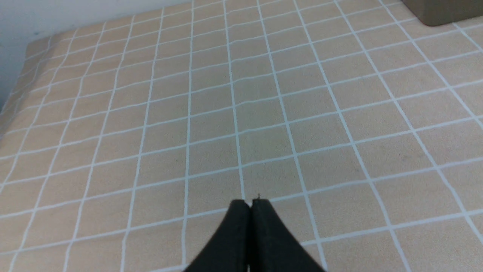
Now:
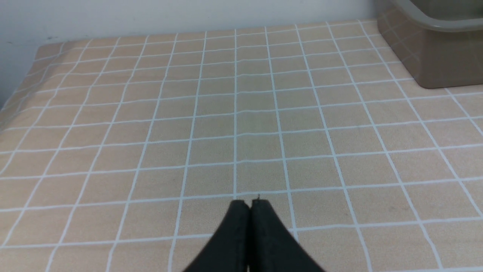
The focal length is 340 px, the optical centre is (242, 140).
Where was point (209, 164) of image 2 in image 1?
[211, 139]
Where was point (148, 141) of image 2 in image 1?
[146, 125]
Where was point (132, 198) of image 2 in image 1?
[137, 184]
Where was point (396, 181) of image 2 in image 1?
[407, 128]
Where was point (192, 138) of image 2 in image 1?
[190, 115]
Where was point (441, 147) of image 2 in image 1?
[452, 86]
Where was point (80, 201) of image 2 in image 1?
[88, 195]
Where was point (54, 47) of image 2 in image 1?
[41, 43]
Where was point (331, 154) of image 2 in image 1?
[336, 110]
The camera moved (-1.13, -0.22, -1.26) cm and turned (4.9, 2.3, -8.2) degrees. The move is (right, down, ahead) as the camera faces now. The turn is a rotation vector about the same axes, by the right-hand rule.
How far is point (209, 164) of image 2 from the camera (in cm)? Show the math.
In image 1: (211, 139)
Lens distortion: small
With the camera's turn undone = (211, 139) rotated by (-4.9, -2.3, 8.2) degrees = (195, 163)
Disparity in x = 195 - 209 = -14 px
Pixels from centre = 195 - 242 = -47 px
Depth = (focal length * move right - pixels from centre * move ahead) / disparity = (340 * (-1.13) - (-47) * (-1.26)) / (-14) = (-384.2 - 59.22) / (-14) = -443.42 / (-14) = 31.7 cm
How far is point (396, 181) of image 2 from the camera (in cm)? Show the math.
In image 1: (407, 128)
Lens distortion: small
With the camera's turn undone = (407, 128) rotated by (-4.9, -2.3, 8.2) degrees = (389, 179)
Disparity in x = 389 - 396 = -7 px, too small to triangulate
Depth by eye ≈ 29.1 cm
